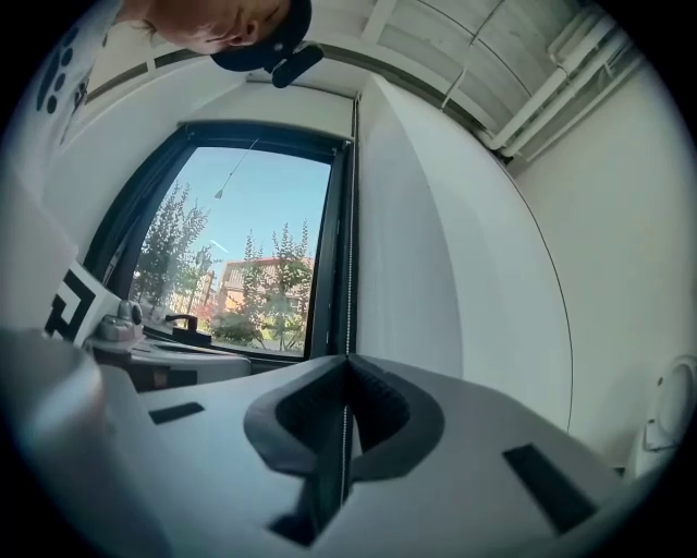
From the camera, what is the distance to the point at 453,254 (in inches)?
5.12

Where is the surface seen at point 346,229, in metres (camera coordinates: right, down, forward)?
(-0.006, -0.114, 0.388)

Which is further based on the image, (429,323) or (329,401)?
(429,323)

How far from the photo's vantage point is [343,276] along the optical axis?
1.138 feet

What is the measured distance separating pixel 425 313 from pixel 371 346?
131mm

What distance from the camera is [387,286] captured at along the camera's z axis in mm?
231

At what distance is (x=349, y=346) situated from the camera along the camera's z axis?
11.72 inches

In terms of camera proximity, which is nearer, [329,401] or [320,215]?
[329,401]

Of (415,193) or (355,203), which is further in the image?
(355,203)

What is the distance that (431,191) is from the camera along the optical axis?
158 millimetres

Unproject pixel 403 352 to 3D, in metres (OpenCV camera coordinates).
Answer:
(0.061, 0.085, 0.170)

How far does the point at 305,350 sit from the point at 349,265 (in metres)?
0.250

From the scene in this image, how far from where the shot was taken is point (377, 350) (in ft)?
0.754

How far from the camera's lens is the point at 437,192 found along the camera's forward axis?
0.158m

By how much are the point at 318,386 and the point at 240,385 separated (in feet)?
0.123

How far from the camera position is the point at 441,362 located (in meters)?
0.116

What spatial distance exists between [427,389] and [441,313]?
0.273 ft

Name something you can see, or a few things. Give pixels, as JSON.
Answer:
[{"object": "window", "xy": [240, 252]}, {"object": "blind chain", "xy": [351, 220]}]
